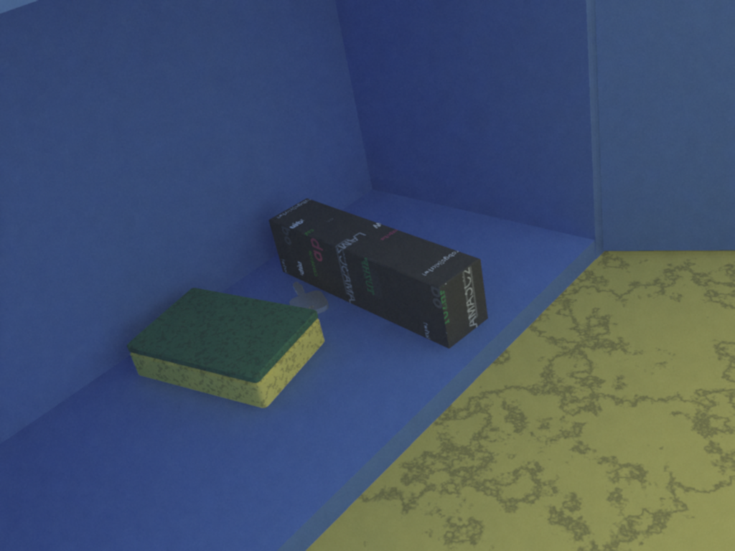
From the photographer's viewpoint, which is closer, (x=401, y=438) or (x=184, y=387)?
(x=401, y=438)

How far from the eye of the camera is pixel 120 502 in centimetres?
46.4

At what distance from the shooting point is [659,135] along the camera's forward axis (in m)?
0.555

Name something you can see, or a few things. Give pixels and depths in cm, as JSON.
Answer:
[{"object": "key", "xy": [309, 299], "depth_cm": 59.9}]

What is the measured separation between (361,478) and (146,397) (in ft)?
0.556

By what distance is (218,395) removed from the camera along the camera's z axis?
0.525 metres

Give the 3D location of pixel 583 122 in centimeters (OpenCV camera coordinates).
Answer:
(14.7, -10.4, 55.9)

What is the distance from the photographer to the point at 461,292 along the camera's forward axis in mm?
518

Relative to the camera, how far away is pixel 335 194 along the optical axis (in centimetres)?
70.7

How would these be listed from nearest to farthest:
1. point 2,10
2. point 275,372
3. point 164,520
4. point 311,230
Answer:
point 2,10
point 164,520
point 275,372
point 311,230

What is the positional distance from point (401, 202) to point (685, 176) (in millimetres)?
238

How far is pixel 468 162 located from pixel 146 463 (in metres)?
0.332

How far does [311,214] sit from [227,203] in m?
0.065

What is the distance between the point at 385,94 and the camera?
0.670 metres

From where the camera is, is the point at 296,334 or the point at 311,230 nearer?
the point at 296,334

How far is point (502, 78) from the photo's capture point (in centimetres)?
58.5

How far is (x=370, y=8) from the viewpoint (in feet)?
2.076

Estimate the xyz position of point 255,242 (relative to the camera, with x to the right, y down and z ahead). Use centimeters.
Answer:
(-8.8, -2.6, 65.2)
